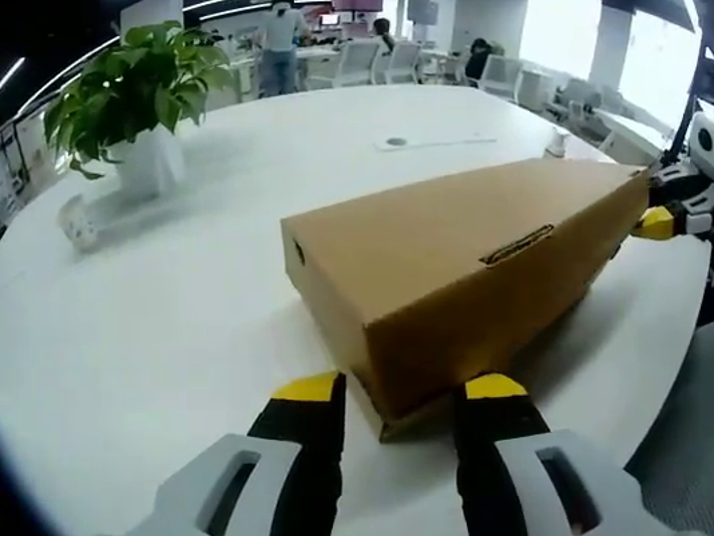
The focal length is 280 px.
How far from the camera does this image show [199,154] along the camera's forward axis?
1.713 feet

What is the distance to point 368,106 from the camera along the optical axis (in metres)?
0.701

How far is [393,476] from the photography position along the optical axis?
155 millimetres

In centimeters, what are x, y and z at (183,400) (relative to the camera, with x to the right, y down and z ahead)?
(-15.1, 11.3, 18.9)

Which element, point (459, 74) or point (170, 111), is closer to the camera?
point (170, 111)

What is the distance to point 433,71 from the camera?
316.5 centimetres

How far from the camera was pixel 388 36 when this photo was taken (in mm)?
2207

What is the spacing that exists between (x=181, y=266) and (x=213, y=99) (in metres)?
2.983

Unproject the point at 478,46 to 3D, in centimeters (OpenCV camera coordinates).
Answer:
(127.6, -248.8, 222.3)

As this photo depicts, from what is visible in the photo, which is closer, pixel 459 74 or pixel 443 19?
pixel 459 74

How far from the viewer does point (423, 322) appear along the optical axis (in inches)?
3.02

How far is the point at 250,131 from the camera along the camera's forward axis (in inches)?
23.19

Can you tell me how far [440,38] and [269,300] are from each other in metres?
6.887

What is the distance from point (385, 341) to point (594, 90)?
4.941m

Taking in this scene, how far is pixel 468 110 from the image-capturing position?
0.715m

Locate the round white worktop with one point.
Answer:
(153, 328)

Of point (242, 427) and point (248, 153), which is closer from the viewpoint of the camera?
point (242, 427)

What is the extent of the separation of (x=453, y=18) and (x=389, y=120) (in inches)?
263.72
